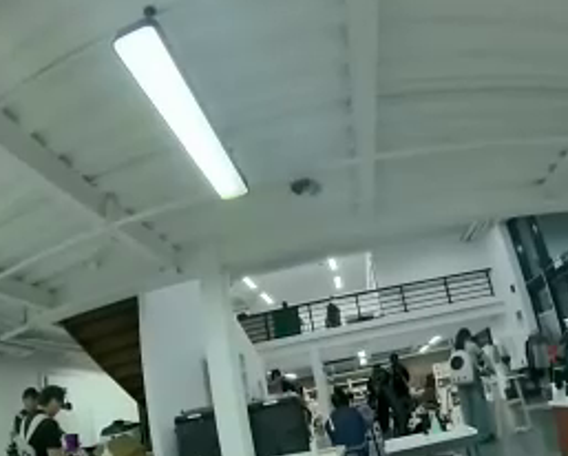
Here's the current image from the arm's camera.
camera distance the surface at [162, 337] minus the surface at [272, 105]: 1.46 metres
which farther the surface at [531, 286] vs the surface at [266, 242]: the surface at [531, 286]
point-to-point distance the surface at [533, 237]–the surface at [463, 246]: 1.34 metres
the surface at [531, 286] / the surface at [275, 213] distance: 4.32 metres
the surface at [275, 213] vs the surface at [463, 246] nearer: the surface at [275, 213]
